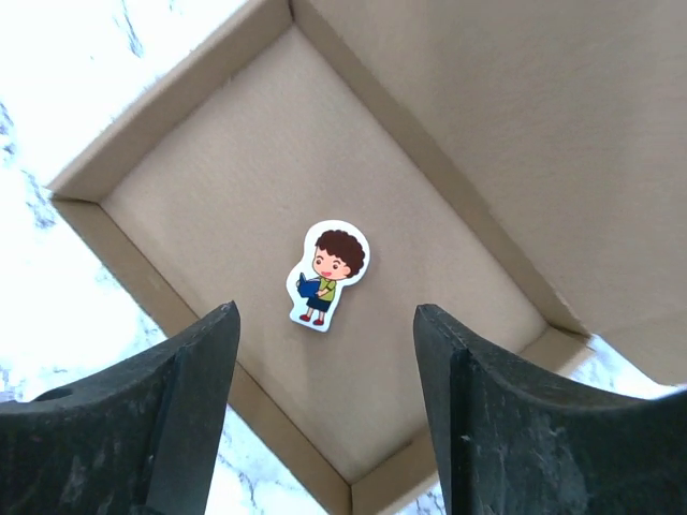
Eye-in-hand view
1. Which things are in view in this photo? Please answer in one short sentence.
A cartoon boy cutout, an open cardboard box, a marble-patterned surface and two black gripper fingers are in view.
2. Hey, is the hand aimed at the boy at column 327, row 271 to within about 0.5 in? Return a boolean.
False
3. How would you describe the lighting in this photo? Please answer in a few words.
Bright and fairly even.
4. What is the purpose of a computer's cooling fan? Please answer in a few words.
To prevent overheating.
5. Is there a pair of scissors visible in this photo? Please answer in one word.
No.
